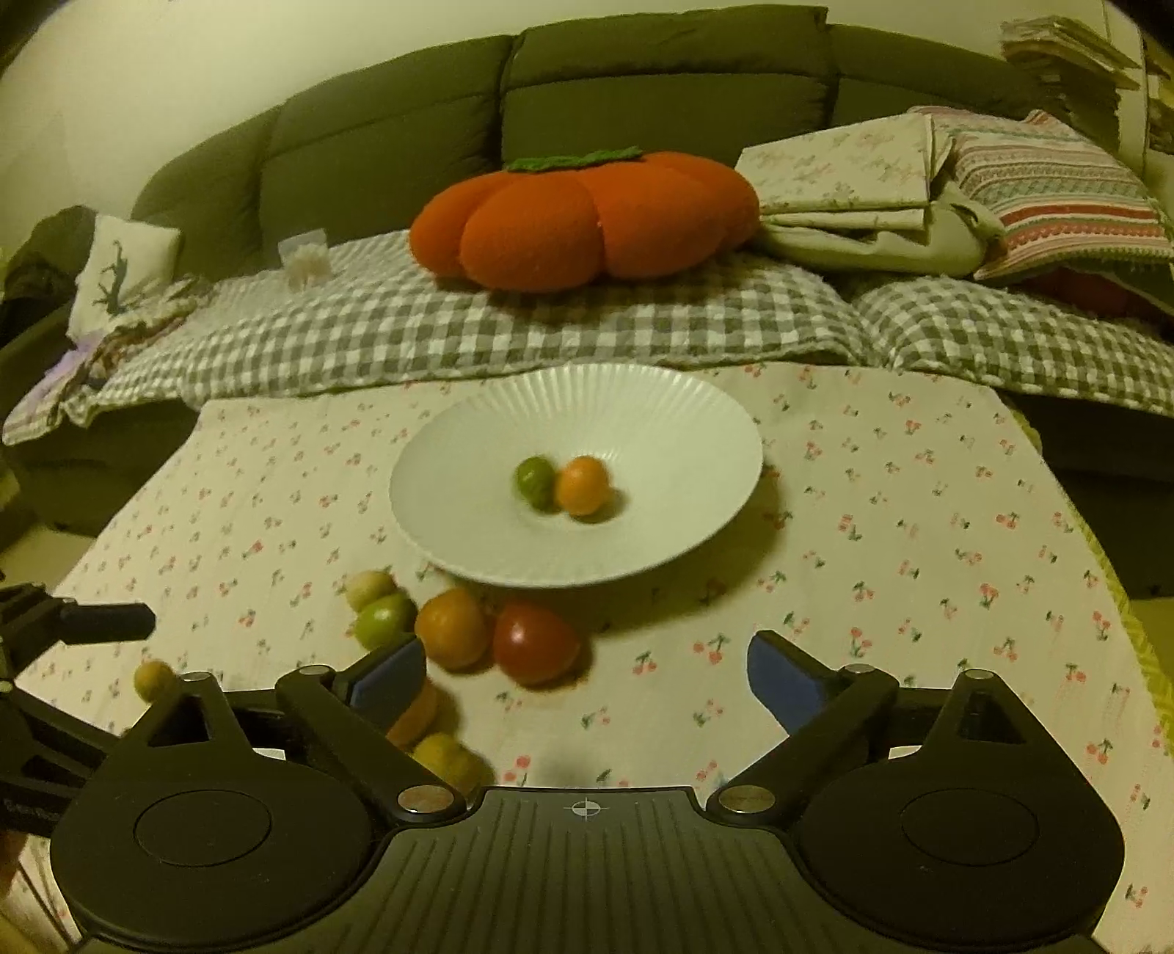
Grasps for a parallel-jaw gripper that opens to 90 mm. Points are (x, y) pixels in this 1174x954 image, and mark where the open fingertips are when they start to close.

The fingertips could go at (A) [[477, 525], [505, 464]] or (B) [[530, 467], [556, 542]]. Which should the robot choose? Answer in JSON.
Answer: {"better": "B", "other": "misses"}

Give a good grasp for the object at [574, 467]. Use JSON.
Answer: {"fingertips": [[497, 493], [635, 498]]}

